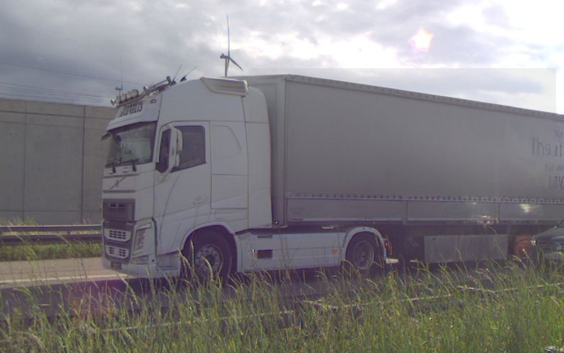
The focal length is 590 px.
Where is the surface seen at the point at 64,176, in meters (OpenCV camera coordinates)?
(-8.88, 0.00, 23.57)

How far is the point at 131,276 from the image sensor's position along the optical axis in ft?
38.5

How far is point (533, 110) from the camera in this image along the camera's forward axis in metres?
16.8

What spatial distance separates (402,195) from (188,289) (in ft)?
19.1

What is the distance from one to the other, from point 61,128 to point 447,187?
1587 cm

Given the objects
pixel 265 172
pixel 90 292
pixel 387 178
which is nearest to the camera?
pixel 90 292

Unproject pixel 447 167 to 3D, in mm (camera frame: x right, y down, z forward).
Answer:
(3945, -196, 14683)

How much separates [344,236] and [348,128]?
2.20 metres

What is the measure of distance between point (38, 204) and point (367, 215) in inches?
596

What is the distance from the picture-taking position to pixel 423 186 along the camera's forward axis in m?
14.2

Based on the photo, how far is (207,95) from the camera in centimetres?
1200

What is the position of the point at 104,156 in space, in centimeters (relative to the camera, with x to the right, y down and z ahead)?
(-751, -80, 2455)

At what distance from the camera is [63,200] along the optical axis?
23.5 m

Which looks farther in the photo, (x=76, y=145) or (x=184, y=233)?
(x=76, y=145)

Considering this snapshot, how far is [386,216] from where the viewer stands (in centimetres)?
1365

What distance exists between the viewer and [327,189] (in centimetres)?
1247

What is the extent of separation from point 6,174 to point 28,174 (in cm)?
79

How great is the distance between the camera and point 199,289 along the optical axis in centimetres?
999

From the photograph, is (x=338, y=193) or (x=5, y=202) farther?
(x=5, y=202)

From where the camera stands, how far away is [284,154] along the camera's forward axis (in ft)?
39.2

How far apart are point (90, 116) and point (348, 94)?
48.3 ft

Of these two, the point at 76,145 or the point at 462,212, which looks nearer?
the point at 462,212

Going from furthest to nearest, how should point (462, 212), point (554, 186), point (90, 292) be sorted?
point (554, 186) > point (462, 212) > point (90, 292)
